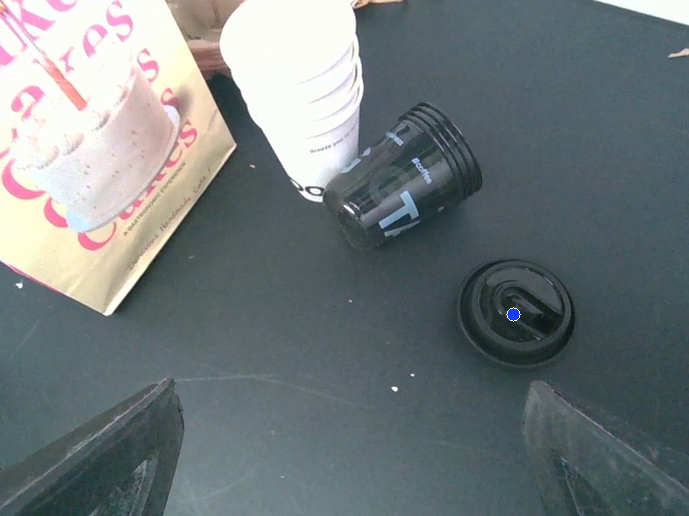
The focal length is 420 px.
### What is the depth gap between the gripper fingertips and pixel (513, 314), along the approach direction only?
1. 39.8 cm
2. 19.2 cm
2

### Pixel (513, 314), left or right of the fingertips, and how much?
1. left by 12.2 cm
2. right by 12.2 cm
2

